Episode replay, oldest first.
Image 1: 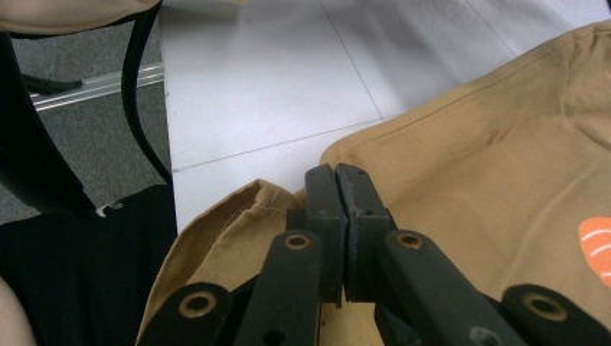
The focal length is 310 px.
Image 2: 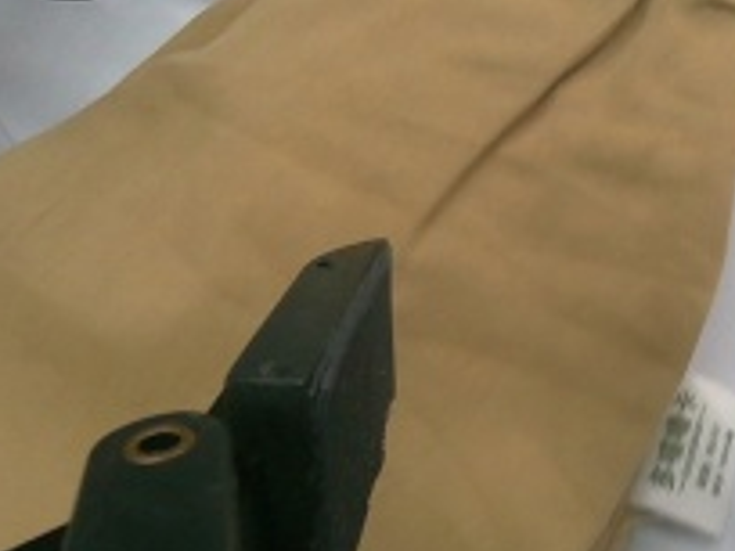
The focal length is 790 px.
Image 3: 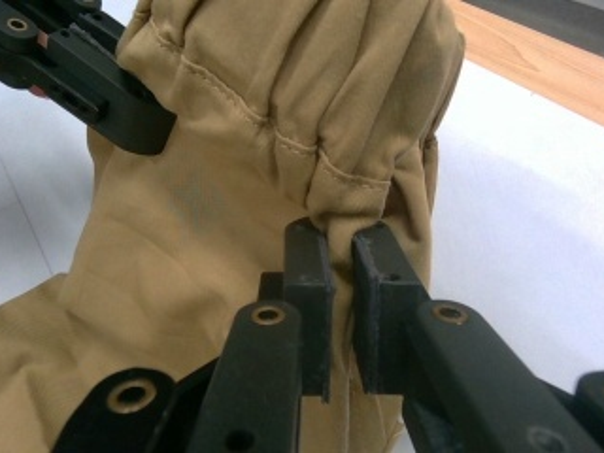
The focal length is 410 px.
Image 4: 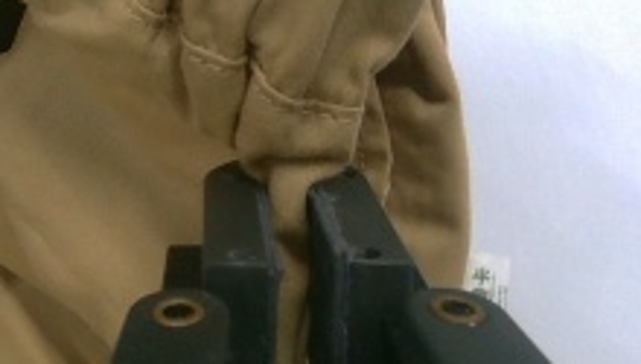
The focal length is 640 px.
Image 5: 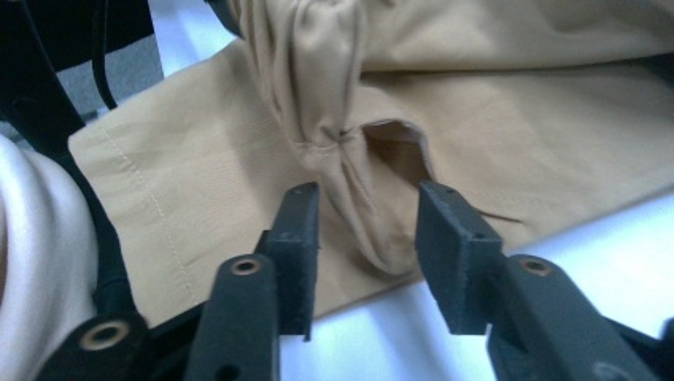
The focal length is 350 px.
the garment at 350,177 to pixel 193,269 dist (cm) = 7.7
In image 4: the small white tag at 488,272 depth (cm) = 20.2
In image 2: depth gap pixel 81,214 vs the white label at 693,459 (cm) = 4.5
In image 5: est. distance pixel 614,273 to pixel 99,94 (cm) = 139.1
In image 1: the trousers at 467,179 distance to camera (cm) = 14.0
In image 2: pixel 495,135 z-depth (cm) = 15.5
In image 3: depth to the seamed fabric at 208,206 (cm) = 12.2
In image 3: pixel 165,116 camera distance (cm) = 10.8
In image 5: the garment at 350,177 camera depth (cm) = 10.1
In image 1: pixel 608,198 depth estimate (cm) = 13.4
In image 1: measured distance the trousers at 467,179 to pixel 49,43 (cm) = 137.9
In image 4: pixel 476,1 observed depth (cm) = 27.2
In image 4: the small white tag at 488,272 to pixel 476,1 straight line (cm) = 12.4
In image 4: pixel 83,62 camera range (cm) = 10.5
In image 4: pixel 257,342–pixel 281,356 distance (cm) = 1.7
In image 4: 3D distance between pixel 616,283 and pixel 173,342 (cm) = 17.2
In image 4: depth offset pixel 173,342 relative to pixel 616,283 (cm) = -13.9
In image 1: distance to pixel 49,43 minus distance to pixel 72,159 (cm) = 18.7
